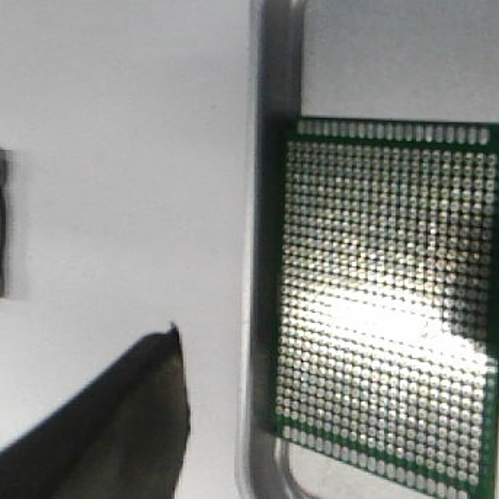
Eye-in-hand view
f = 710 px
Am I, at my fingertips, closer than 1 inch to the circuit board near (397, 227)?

No

